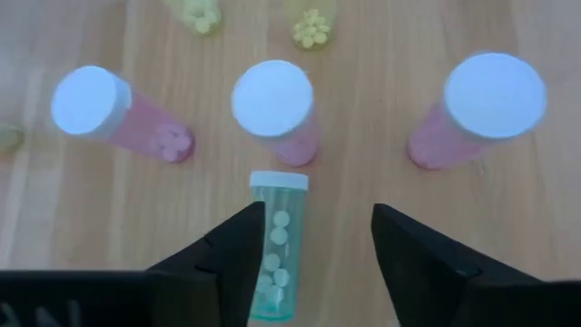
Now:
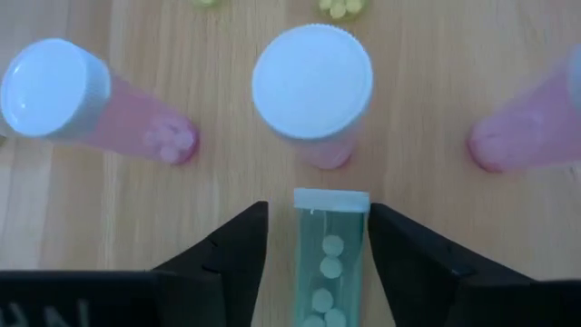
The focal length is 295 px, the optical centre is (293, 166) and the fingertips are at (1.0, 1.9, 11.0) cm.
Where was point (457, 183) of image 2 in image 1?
[397, 177]
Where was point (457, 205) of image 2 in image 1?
[398, 194]
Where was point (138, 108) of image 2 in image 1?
[148, 117]
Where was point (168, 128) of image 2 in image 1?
[169, 133]
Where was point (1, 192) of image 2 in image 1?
[17, 189]
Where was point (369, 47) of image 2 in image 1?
[333, 69]
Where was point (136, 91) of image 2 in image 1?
[148, 104]
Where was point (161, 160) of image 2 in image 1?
[163, 159]
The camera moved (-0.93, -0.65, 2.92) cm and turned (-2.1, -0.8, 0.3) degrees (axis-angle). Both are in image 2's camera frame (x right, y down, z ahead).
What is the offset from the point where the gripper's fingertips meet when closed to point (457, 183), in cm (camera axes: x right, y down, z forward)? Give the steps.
Same point in image 1: (397, 177)
Lens distortion: small
Without the rotation = (397, 177) rotated by (2.1, 0.8, -0.3) degrees = (402, 166)
Parallax in x = 402 - 457 = -55 px
Pixels from centre = 402 - 293 = 109 px
Depth = (focal length * move right - pixels from centre * move ahead) / parallax = (295 * (-0.93) - 109 * 2.92) / (-55) = (-274.35 - 318.28) / (-55) = -592.63 / (-55) = 10.8 cm
Right of the camera = (x - centre x) * depth / focal length = (457 - 293) * 10.8 / 295 = 6.0 cm
Down from the camera = (y - centre y) * depth / focal length = (183 - 166) * 10.8 / 295 = 0.6 cm
From the fingertips = (right, down, depth) - fingertips = (6.0, 0.6, 10.8) - (1.0, 1.9, 11.0) = (5.0, -1.3, -0.2) cm
If I closed now, would that point be between the fingertips? no
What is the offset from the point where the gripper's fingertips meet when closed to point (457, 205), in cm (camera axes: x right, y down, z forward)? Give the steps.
Same point in image 1: (398, 194)
Lens distortion: small
Without the rotation = (398, 194) rotated by (2.1, 0.8, -0.3) degrees = (402, 183)
Parallax in x = 402 - 457 = -55 px
Pixels from centre = 402 - 293 = 109 px
Depth = (focal length * move right - pixels from centre * move ahead) / parallax = (295 * (-0.93) - 109 * 2.92) / (-55) = (-274.35 - 318.28) / (-55) = -592.63 / (-55) = 10.8 cm
Right of the camera = (x - centre x) * depth / focal length = (457 - 293) * 10.8 / 295 = 6.0 cm
Down from the camera = (y - centre y) * depth / focal length = (205 - 166) * 10.8 / 295 = 1.4 cm
From the fingertips = (right, down, depth) - fingertips = (6.0, 1.4, 10.8) - (1.0, 1.9, 11.0) = (5.0, -0.5, -0.2) cm
If I closed now, would that point be between the fingertips? no
